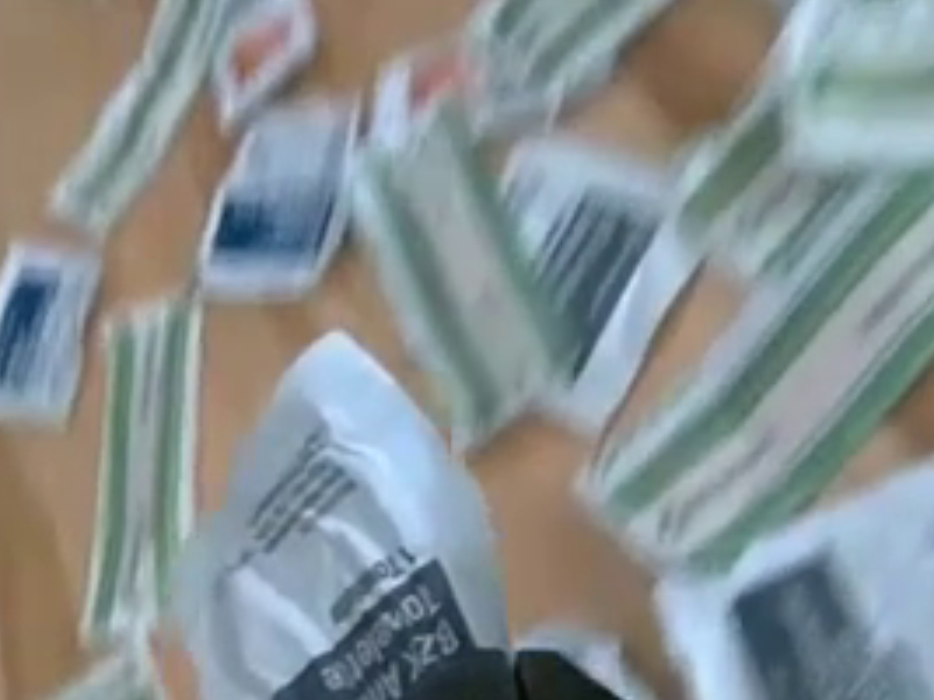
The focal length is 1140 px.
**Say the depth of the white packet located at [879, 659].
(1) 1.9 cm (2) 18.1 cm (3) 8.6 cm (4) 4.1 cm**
2

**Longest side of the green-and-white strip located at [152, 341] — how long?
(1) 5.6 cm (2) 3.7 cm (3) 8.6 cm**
3

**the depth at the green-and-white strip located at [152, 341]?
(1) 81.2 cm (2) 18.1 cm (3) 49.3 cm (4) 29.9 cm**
4

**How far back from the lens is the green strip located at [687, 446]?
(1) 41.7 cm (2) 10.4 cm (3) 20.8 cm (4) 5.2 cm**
3

